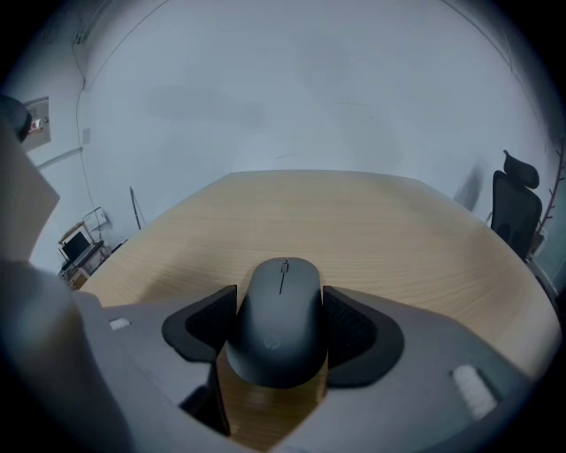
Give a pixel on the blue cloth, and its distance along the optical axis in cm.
Can't see any blue cloth
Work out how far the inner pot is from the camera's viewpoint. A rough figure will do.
Not found
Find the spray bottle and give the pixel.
Not in this picture
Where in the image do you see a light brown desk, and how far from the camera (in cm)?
column 371, row 221, 22 cm
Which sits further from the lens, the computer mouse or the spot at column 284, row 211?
The spot at column 284, row 211
